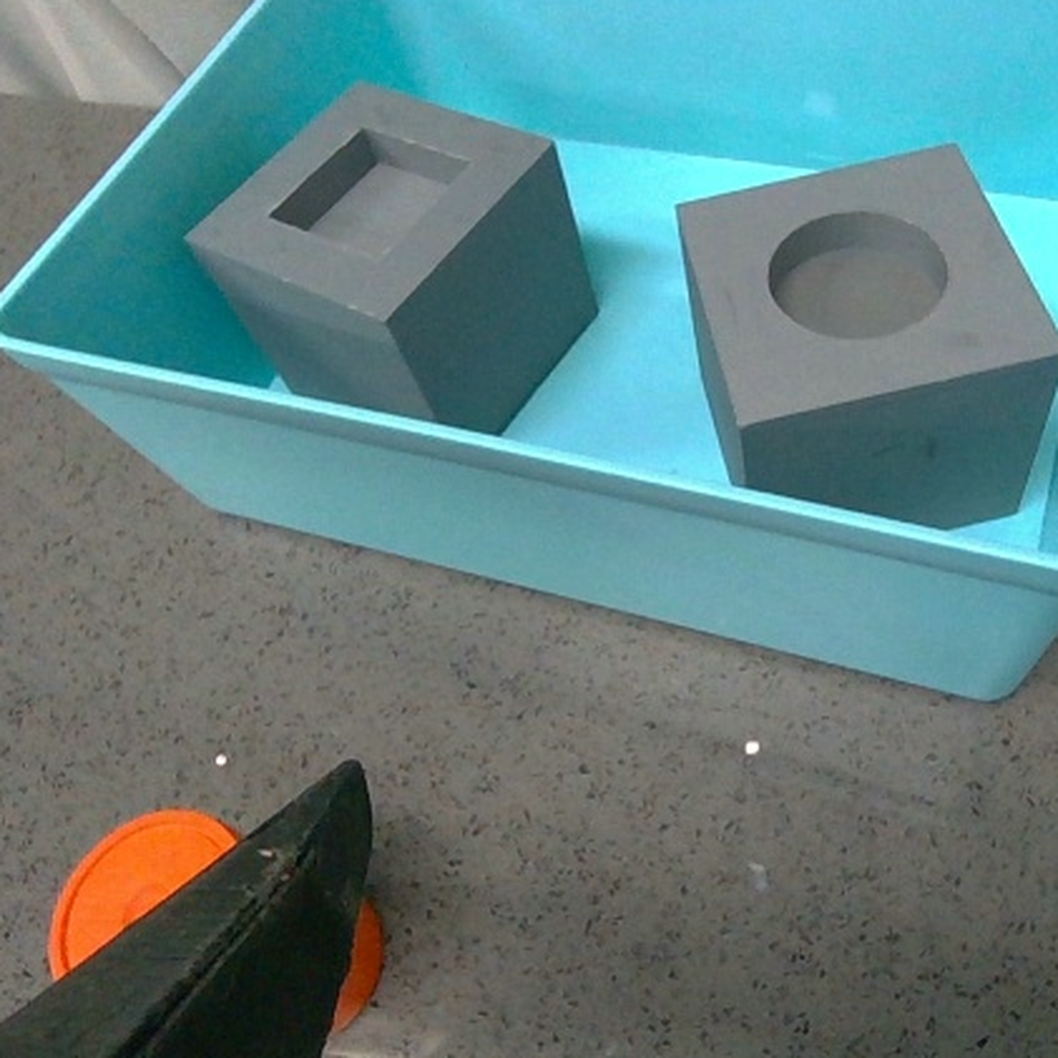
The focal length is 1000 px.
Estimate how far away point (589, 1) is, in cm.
39.4
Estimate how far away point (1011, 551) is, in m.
0.21
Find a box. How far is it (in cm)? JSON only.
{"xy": [687, 74], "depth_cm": 40.6}
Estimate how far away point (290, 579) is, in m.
0.35
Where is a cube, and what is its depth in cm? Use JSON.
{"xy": [395, 257], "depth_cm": 30.9}
